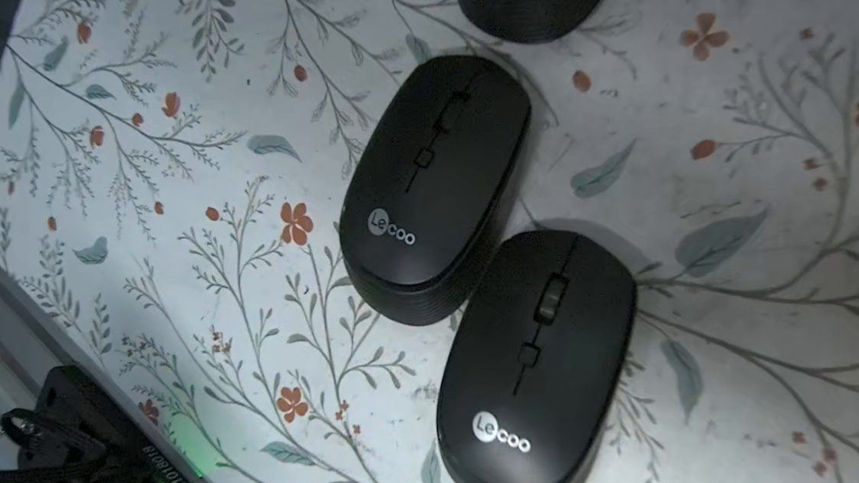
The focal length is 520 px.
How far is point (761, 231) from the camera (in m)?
0.172
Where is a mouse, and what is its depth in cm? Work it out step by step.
Position in the image: (534, 363)
Edge pixels: (451, 347), (612, 396)
Size in pixels = sqrt((612 - 451)^2 + (396 - 347)^2) = 168 px
Physical size ≈ 5.6 cm
Depth = focal length * physical size / size in pixels = 520 * 5.6 / 168 = 17.3 cm
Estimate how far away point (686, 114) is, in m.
0.180
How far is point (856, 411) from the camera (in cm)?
16.3
